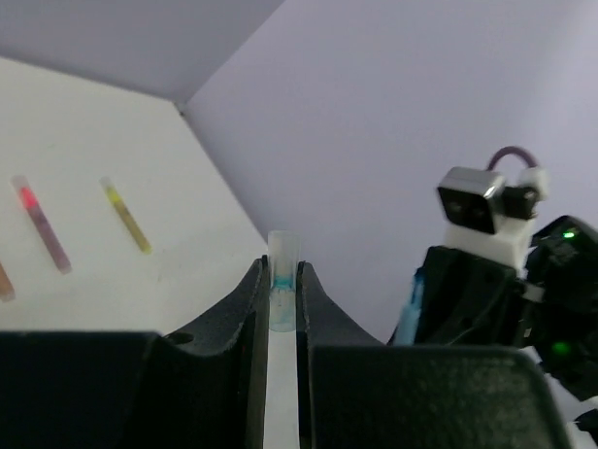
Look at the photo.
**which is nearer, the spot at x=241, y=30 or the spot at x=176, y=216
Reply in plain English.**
The spot at x=176, y=216 sits closer.

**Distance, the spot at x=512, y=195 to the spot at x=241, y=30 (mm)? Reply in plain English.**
Around 686 mm.

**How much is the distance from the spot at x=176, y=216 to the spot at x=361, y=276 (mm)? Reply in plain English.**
Around 388 mm.

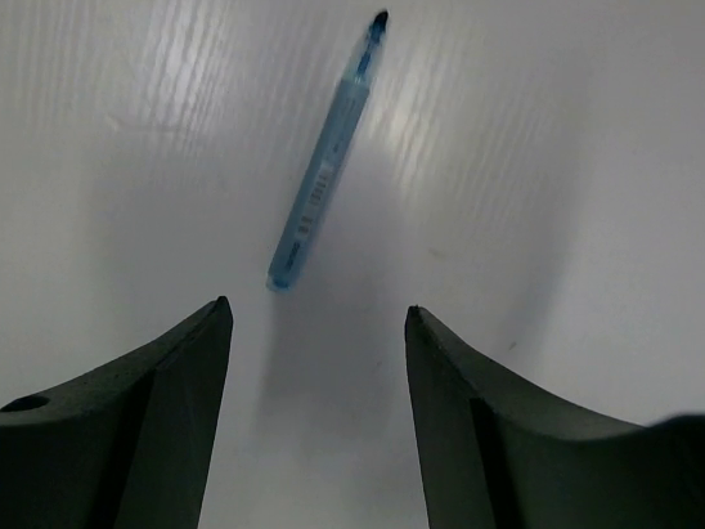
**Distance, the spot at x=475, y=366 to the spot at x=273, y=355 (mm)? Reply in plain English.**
Around 126 mm.

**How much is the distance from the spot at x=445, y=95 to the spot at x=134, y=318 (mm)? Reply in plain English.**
Around 149 mm.

